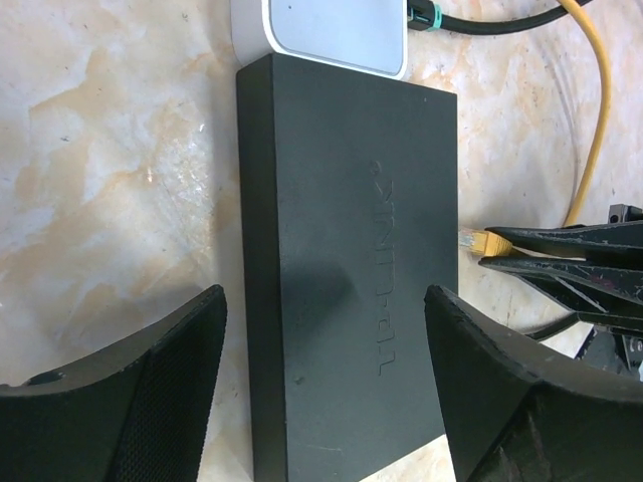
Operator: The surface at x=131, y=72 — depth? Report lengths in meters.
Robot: About 0.136 m
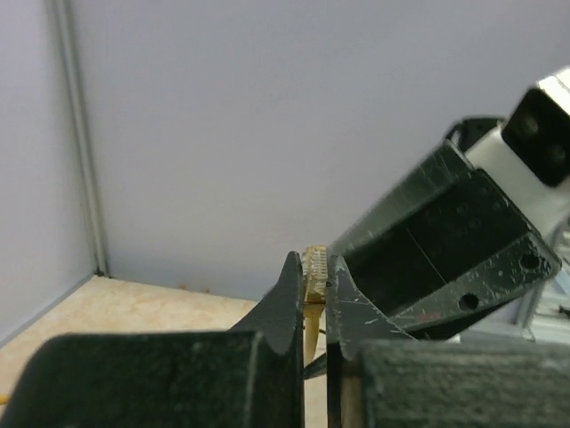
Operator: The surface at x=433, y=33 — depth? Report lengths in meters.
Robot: About 0.660 m
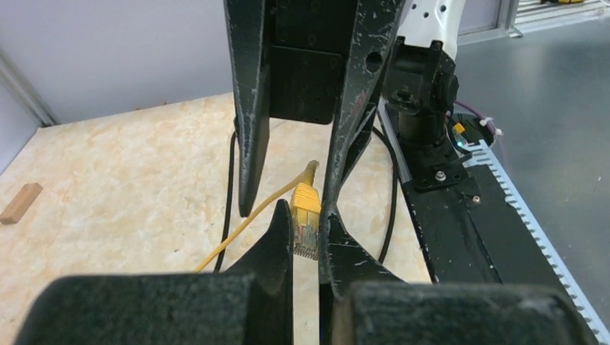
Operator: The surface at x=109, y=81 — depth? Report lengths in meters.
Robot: About 0.781 m
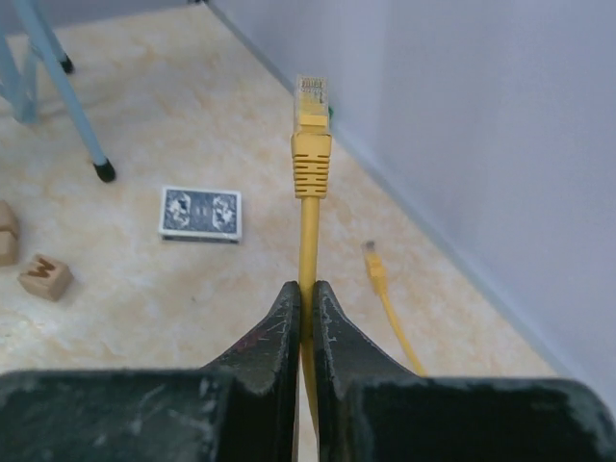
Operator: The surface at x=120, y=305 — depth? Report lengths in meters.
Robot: About 0.420 m
